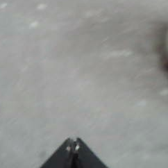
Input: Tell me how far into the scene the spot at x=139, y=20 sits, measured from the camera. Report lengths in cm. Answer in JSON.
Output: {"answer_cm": 54.2}
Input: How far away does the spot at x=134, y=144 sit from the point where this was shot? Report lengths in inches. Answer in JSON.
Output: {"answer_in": 11.7}
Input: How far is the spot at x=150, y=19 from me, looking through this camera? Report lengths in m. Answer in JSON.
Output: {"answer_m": 0.551}
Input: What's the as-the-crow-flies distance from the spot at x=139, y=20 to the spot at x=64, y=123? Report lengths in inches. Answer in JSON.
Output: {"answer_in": 11.8}
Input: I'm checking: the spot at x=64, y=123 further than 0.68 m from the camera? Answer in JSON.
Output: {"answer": false}
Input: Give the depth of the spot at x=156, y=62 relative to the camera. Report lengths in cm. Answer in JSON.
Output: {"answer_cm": 42.7}
